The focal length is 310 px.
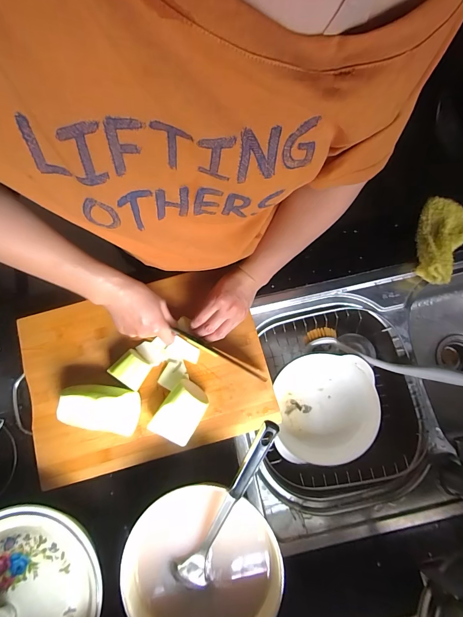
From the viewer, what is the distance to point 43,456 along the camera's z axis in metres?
0.50

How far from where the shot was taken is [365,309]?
0.58 m

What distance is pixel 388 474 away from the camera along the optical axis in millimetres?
520

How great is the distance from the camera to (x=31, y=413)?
0.53 m

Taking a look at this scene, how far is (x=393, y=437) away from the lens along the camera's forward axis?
0.54m

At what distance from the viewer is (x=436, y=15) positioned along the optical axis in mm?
183

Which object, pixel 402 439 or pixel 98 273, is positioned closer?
pixel 98 273

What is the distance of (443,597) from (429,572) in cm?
2.4

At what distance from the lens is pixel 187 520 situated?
0.42 meters

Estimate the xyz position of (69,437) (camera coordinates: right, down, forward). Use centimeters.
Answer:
(-26.2, 20.8, 50.2)

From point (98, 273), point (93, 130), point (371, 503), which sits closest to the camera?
point (93, 130)

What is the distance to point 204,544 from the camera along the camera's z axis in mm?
418

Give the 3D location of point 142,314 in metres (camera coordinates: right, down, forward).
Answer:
(-0.122, 0.008, 0.428)

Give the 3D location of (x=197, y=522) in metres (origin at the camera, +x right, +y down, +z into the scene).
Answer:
(-0.047, 0.289, 0.420)

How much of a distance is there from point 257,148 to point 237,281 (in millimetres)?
247

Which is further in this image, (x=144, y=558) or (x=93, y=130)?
(x=144, y=558)

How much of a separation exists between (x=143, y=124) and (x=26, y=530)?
53.1 cm

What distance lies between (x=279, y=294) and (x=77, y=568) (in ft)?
1.64

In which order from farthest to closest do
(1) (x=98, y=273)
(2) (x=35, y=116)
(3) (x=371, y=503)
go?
(3) (x=371, y=503)
(1) (x=98, y=273)
(2) (x=35, y=116)

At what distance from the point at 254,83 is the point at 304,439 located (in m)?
0.59

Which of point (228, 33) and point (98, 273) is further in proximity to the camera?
point (98, 273)

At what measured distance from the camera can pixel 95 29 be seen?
0.16 meters

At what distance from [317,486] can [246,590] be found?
19.6 centimetres
